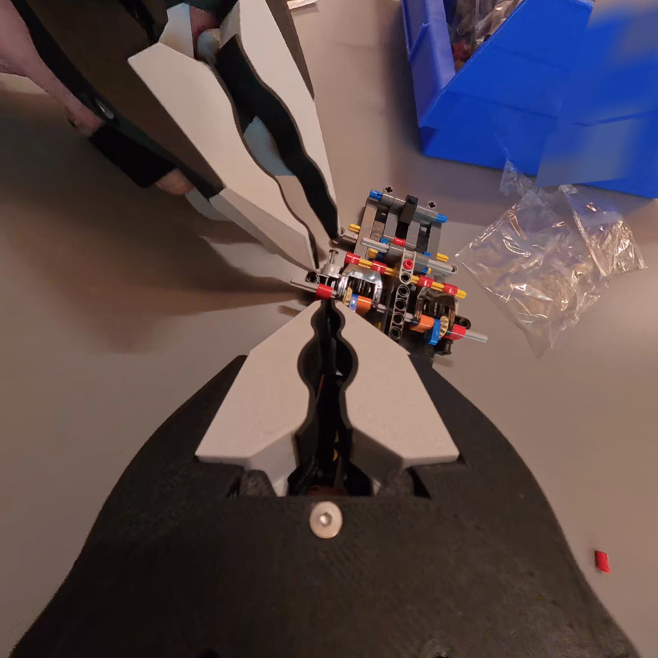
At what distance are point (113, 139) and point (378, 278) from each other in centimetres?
13.0

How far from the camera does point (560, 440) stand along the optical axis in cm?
18.8

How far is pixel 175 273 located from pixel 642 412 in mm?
343

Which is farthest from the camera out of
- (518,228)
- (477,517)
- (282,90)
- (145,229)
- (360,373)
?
(518,228)

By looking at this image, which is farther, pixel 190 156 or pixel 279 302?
pixel 279 302

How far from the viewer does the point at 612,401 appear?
0.206 metres

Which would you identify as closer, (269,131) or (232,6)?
(232,6)

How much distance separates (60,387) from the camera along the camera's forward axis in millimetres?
134

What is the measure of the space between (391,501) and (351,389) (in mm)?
33

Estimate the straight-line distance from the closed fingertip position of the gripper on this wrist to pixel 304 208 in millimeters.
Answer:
79

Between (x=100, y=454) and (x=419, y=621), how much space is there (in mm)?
153

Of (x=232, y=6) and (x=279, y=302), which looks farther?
(x=279, y=302)

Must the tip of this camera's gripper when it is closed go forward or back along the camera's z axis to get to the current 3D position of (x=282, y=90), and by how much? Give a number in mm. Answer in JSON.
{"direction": "back", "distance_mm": 32}

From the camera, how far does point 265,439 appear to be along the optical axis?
6.7 centimetres

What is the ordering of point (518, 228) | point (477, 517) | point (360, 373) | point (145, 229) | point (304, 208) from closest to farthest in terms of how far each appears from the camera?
point (477, 517)
point (360, 373)
point (145, 229)
point (304, 208)
point (518, 228)

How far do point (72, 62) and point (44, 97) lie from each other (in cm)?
15.6

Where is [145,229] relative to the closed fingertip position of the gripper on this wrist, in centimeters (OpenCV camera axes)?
(-10.8, -4.3, 0.9)

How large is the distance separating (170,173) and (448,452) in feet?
0.488

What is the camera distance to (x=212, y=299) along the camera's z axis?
0.160 metres

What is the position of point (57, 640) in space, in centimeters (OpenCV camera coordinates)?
(-3.9, 4.5, 4.0)

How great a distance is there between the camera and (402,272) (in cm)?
15.5

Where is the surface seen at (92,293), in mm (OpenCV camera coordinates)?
(-126, -19, 147)

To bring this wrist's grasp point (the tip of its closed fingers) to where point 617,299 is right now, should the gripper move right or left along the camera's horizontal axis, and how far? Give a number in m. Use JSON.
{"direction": "right", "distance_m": 0.243}

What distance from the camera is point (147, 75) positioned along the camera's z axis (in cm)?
8.5

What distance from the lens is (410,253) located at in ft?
0.529

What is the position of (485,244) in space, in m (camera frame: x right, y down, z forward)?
(0.122, -0.066, 0.215)

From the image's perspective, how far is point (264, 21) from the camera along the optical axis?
111mm
